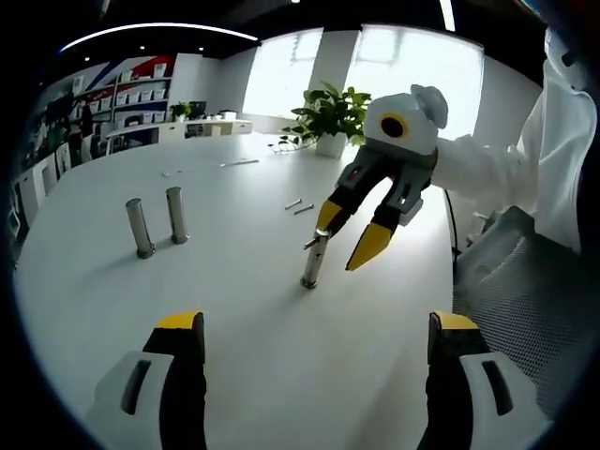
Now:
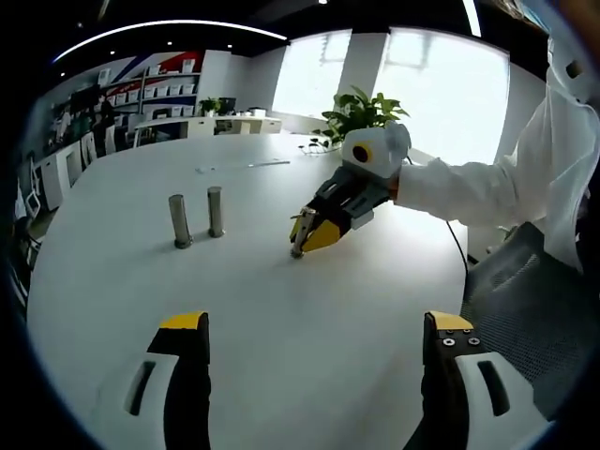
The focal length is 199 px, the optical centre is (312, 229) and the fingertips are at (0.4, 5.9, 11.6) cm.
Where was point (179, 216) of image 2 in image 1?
[137, 222]
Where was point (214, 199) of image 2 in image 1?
[173, 201]
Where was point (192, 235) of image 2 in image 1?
[154, 243]
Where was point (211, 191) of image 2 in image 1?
[170, 193]
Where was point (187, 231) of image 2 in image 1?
[147, 238]
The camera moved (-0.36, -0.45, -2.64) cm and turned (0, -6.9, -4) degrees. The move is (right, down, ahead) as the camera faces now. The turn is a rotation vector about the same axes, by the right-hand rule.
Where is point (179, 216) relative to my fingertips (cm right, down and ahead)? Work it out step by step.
In image 1: (137, 222)
Lens distortion: too large to triangulate
Depth by eye ≈ 19.3 cm
Right of the camera ≈ -15.5 cm
Down from the camera ≈ -1.5 cm
Offset = (right, down, depth) - fingertips = (-15.5, -1.5, 19.3) - (0.4, 5.9, 11.6) = (-15.9, -7.4, 7.7) cm
Between the fingers? no
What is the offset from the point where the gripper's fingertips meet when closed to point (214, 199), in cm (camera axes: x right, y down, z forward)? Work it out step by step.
In image 1: (173, 201)
Lens distortion: too large to triangulate
Depth by eye ≈ 21.8 cm
Right of the camera ≈ -11.9 cm
Down from the camera ≈ -3.6 cm
Offset = (right, down, depth) - fingertips = (-11.9, -3.6, 21.8) - (0.4, 5.9, 11.6) = (-12.3, -9.5, 10.2) cm
Between the fingers? no
